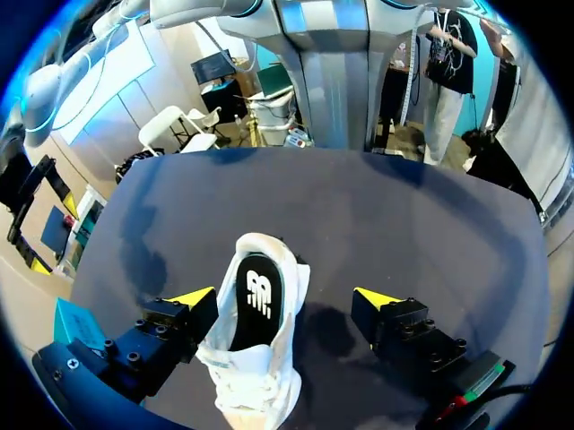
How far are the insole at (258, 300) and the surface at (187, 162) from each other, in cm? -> 50.0
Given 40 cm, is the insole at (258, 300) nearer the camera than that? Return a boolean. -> True
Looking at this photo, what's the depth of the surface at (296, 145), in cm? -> 109.0
